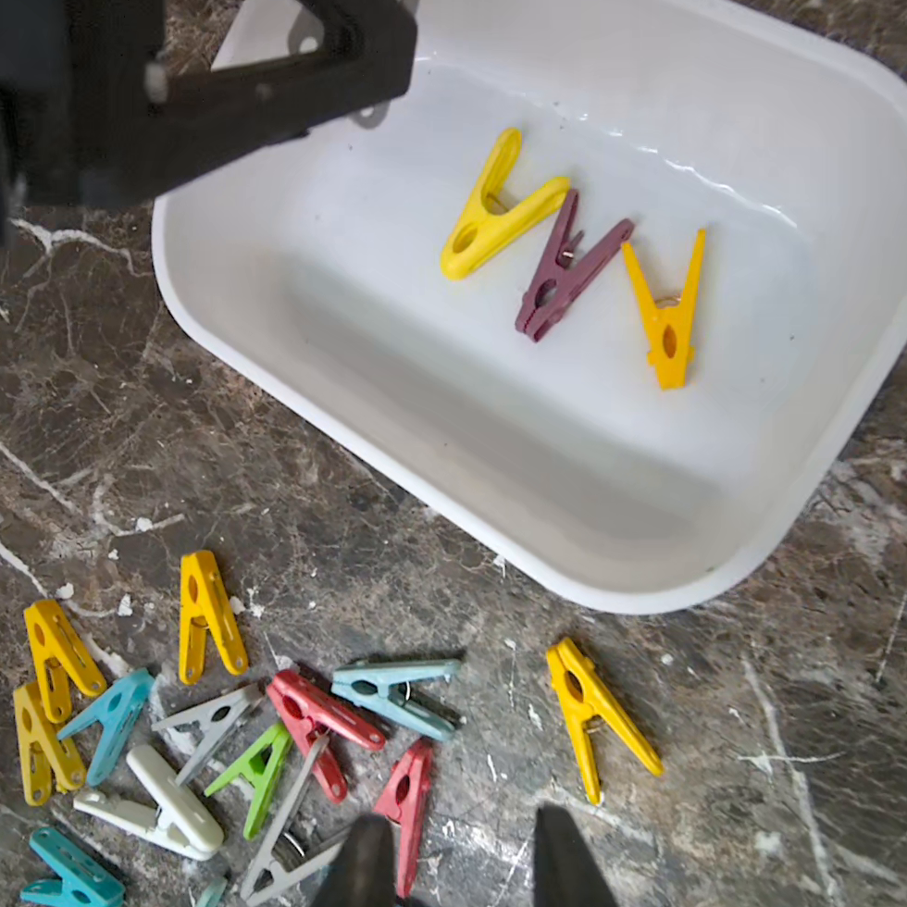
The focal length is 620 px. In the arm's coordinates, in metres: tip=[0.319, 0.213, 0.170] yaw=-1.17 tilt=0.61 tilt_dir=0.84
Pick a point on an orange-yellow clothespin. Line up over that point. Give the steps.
Orange-yellow clothespin: at (666, 310)
Spot straight below the gripper: (571, 668)
Offset right in the picture ≈ 0.035 m
Offset up in the picture ≈ 0.123 m
Picture right, in the arm's axes = (cos(yaw), sin(yaw)) = (cos(-1.17), sin(-1.17)) = (0.390, -0.921)
Picture up, in the arm's axes = (-sin(yaw), cos(yaw)) = (0.921, 0.390)
Move = offset right · picture right + offset up · picture up = 0.035 · (0.390, -0.921) + 0.123 · (0.921, 0.390) = (0.127, 0.016) m
New position = tip + move = (0.319, 0.213) + (0.127, 0.016) = (0.446, 0.229) m
Distance to move = √(0.127² + 0.016²) = 0.128 m
Lined up before the move (within 0.02 m)? 0.128 ≥ 0.02, so no
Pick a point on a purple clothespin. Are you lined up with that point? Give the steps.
Purple clothespin: at (568, 273)
Spot straight below the gripper: (571, 668)
Offset right in the picture ≈ 0.000 m
Offset up in the picture ≈ 0.140 m
Picture right, in the arm's axes = (cos(yaw), sin(yaw)) = (cos(-1.17), sin(-1.17)) = (0.390, -0.921)
Picture up, in the arm's axes = (-sin(yaw), cos(yaw)) = (0.921, 0.390)
Move = offset right · picture right + offset up · picture up = 0.000 · (0.390, -0.921) + 0.140 · (0.921, 0.390) = (0.129, 0.055) m
New position = tip + move = (0.319, 0.213) + (0.129, 0.055) = (0.448, 0.268) m
Distance to move = √(0.129² + 0.055²) = 0.140 m
Lined up (within 0.02 m)? 0.140 ≥ 0.02, so no
